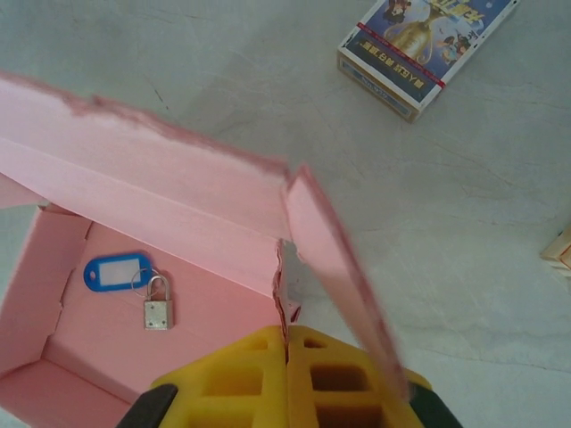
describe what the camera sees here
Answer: A yellow gripper is at the edge of an open pink box holding a small padlock and a blue key tag, with a colorful card-style box nearby on a pale surface.
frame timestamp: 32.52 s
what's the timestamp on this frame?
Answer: The frame timestamp is 32.52 s.
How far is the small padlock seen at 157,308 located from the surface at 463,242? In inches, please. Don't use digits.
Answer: Seven inches
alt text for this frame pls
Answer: Yellow gripper fingers at the flap of a pink box on a light grey surface.
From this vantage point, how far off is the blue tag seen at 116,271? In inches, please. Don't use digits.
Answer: Nine inches
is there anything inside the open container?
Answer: Yes, there is.
